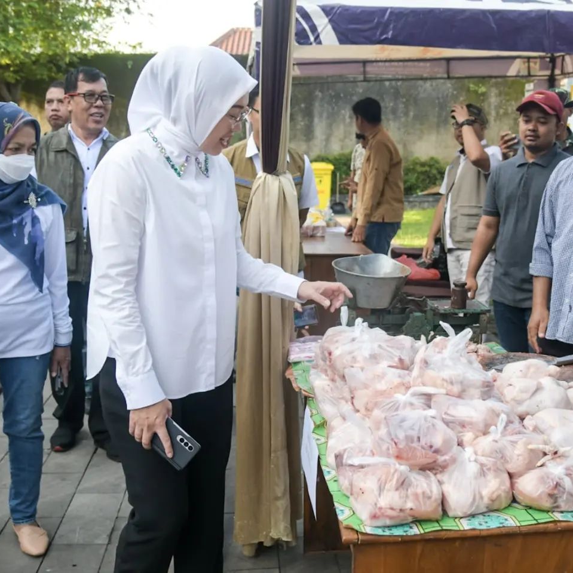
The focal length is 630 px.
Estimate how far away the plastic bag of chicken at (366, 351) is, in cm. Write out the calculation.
Endpoints: (314, 357), (418, 345)
Real size ≈ 36.7 cm
Apparent size = √((418 - 314)² + (357 - 345)²) = 105 px
Depth = focal length · real size / apparent size = 630 · 36.7 / 105 = 220.2 cm
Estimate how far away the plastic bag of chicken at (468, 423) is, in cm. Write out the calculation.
Endpoints: (441, 418), (516, 418)
Real size ≈ 20.5 cm
Apparent size = 516 - 441 = 75 px
Depth = focal length · real size / apparent size = 630 · 20.5 / 75 = 172.2 cm
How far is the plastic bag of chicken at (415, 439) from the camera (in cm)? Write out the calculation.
Endpoints: (373, 440), (457, 440)
Real size ≈ 20.9 cm
Apparent size = 457 - 373 = 84 px
Depth = focal length · real size / apparent size = 630 · 20.9 / 84 = 156.8 cm
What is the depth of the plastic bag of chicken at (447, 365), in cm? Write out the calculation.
Endpoints: (411, 381), (492, 381)
Real size ≈ 25.3 cm
Apparent size = 492 - 411 = 81 px
Depth = focal length · real size / apparent size = 630 · 25.3 / 81 = 196.8 cm
